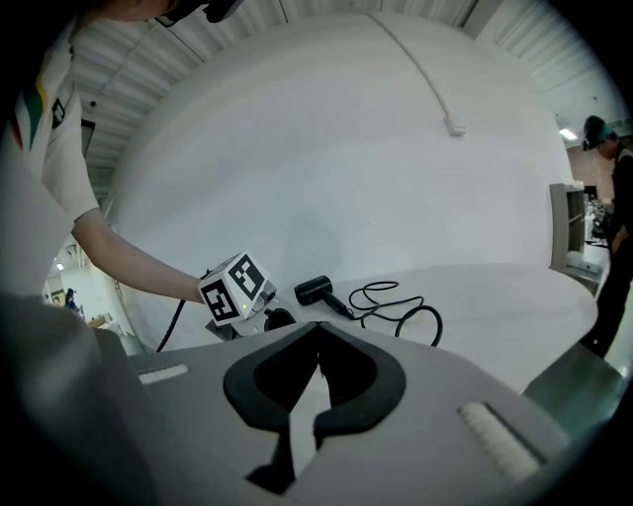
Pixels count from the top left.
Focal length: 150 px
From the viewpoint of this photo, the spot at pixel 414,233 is 21 inches away.
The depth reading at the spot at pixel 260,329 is 8 inches.
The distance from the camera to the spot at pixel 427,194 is 20 inches.
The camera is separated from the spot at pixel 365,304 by 16 inches.
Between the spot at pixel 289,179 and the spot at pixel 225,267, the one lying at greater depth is the spot at pixel 289,179.
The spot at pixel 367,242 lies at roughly 22 inches from the camera.
